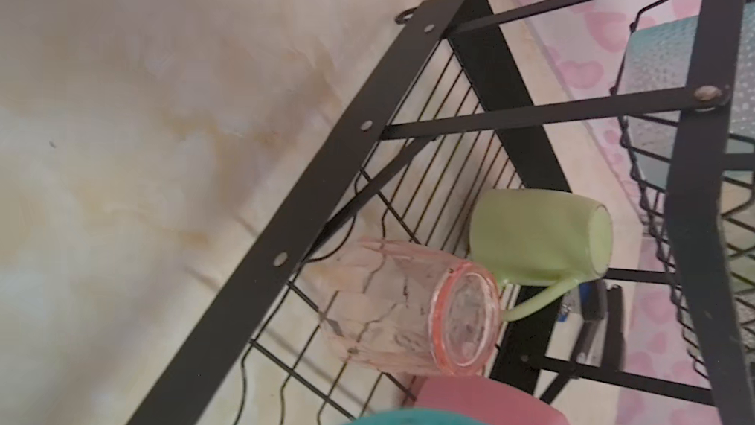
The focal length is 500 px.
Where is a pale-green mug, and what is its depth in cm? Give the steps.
Pixel: (539, 235)
Endpoints: (516, 189), (568, 290)
Apparent span = √((568 - 516)² + (290 - 189)²) = 114 px
True span ≈ 9.1 cm
Distance = focal length · true span / apparent span = 500 · 9.1 / 114 = 39.9 cm
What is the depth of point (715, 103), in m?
0.188
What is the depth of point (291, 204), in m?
0.288
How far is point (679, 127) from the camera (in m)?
0.192
